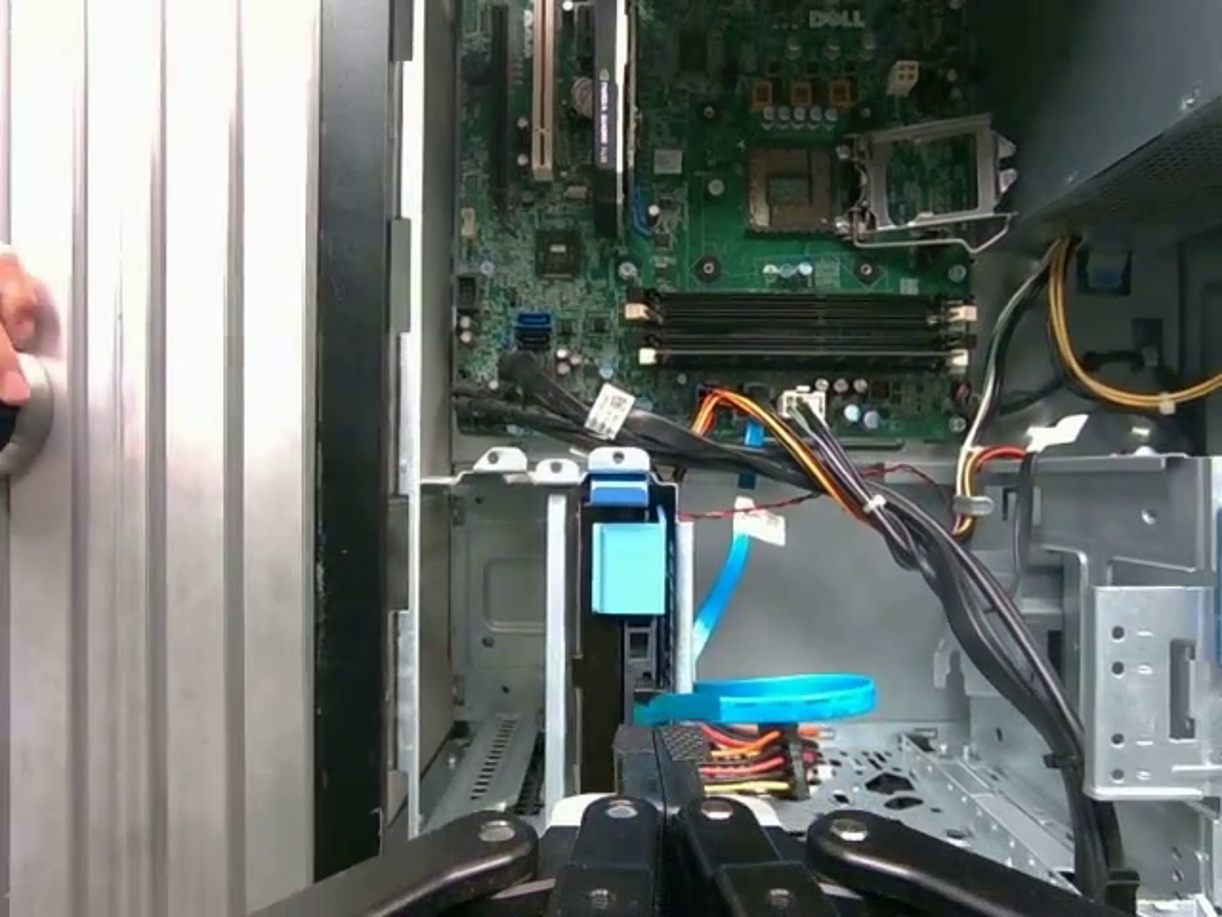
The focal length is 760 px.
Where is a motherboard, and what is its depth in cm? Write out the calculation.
Location: (711, 186)
Edges: (459, 215), (971, 224)
Size in pixels = √((971 − 459)² + (224 − 215)²) = 512 px
True size ≈ 23.5 cm
Depth = focal length × true size ÷ size in pixels = 760 × 23.5 ÷ 512 = 34.9 cm
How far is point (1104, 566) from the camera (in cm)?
26.0
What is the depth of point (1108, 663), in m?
0.211
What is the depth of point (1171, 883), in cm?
22.0
